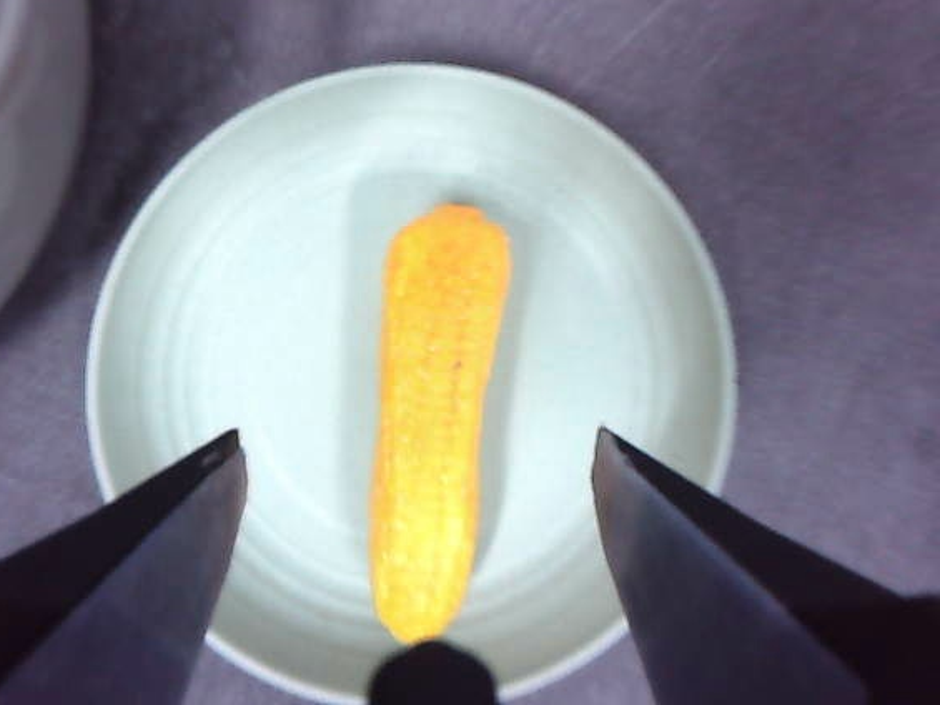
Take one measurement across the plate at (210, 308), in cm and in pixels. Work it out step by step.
Physical size ≈ 20.2 cm
Opposite edges: (85, 394), (733, 372)
Size in the image = sqrt((733 - 85)^2 + (394 - 372)^2) = 648 px
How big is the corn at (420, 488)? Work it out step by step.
Physical size ≈ 13.3 cm
Opposite edges: (401, 642), (456, 205)
Size in the image = sqrt((456 - 401)^2 + (642 - 205)^2) = 440 px
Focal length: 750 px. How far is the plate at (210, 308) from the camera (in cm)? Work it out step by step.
Distance = focal length * physical size / size in the image = 750 * 20.2 / 648 = 23.4 cm
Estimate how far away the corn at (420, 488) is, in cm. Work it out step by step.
Distance = focal length * physical size / size in the image = 750 * 13.3 / 440 = 22.7 cm
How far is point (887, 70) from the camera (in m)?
0.265
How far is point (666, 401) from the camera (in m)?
0.250
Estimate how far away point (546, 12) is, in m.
0.265
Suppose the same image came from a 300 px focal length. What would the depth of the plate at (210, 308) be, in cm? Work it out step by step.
Distance = focal length * physical size / size in the image = 300 * 20.2 / 648 = 9.4 cm
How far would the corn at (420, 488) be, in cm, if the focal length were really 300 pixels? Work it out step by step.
Distance = focal length * physical size / size in the image = 300 * 13.3 / 440 = 9.1 cm
